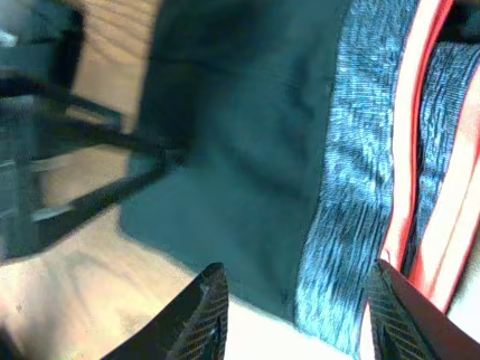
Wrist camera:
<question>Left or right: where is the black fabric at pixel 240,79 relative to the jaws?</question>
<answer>left</answer>
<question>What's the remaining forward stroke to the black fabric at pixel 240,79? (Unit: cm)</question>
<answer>18</answer>
